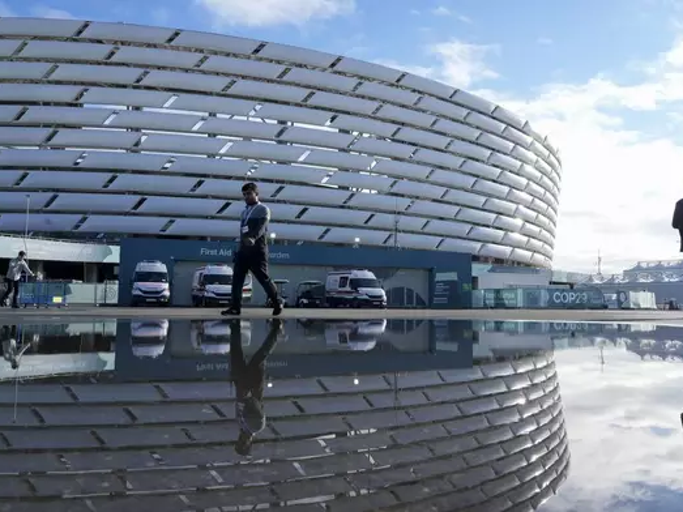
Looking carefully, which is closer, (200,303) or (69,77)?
(200,303)

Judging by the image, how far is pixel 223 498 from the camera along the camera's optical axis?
3.87 feet

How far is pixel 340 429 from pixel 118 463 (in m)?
0.69

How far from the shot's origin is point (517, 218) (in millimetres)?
55499

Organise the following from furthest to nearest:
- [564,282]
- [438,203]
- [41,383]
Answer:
[564,282] > [438,203] > [41,383]

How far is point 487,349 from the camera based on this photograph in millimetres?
4486

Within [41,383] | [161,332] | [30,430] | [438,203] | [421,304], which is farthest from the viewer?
[438,203]

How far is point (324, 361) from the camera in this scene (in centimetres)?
362

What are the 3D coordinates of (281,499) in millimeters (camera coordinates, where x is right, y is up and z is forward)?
(-124, -505, 1174)

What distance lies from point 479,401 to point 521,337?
368 cm

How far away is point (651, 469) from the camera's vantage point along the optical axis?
1377mm

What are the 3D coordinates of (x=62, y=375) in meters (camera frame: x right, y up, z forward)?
(-1.41, -0.60, 2.90)

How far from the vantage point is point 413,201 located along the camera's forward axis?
46.5 metres

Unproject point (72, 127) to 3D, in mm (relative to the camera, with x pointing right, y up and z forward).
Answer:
(-18357, 8792, 39177)

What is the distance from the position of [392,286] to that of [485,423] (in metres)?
36.9

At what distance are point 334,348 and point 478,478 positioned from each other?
3181 millimetres

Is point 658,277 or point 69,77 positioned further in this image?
point 658,277

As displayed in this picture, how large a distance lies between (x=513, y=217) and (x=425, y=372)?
5463 cm

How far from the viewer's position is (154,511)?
110 cm

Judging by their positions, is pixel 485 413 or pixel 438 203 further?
pixel 438 203

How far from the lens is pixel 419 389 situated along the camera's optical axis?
2.62 meters

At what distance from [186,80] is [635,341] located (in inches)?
1595

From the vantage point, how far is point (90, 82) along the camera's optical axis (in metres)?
39.8
